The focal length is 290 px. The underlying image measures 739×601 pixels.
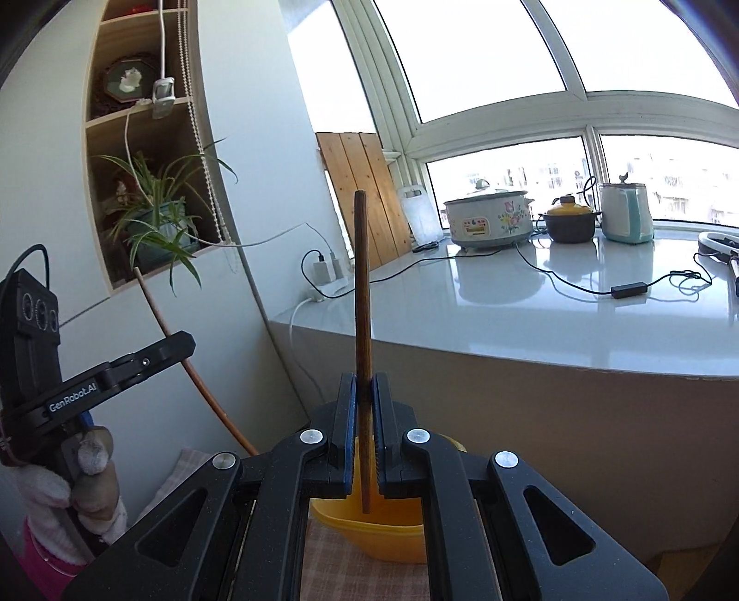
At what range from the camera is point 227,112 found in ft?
1.64

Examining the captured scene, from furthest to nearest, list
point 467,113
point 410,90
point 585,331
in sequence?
1. point 410,90
2. point 467,113
3. point 585,331

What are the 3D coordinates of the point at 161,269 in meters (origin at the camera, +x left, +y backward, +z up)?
(0.410, -0.468, 0.078)

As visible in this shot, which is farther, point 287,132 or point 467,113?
point 467,113

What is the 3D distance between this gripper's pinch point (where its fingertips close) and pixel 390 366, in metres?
0.28

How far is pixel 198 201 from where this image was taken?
0.49m

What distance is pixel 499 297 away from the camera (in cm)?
42.5

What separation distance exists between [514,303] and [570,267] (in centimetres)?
20.1

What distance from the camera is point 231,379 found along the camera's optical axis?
1.930 ft

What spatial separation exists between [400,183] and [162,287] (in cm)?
88.9

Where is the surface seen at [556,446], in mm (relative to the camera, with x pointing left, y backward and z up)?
(-232, -254, -166)

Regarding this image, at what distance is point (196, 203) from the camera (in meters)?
0.50

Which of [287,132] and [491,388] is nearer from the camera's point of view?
[491,388]

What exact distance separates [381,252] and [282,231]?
1.090 ft

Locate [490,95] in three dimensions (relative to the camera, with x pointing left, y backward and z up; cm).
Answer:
(-43.1, -69.5, 72.2)

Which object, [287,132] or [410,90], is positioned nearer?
[287,132]

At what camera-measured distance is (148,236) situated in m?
0.31

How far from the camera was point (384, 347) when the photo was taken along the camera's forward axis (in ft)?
1.31

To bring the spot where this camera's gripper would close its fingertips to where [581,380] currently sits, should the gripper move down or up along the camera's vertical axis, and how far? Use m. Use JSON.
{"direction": "down", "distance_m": 0.036}

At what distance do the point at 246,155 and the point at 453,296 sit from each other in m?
0.55

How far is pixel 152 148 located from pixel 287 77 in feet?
1.39

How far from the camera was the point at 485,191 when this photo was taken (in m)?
0.68

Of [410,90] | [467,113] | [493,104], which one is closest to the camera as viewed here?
[493,104]

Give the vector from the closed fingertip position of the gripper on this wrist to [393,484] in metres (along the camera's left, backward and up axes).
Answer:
(-0.007, 0.064, -0.011)

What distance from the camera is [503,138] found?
73.5cm

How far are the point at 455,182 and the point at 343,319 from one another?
0.77 metres

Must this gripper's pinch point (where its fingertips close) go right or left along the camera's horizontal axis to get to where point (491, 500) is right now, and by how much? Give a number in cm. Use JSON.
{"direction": "right", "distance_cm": 3.2}
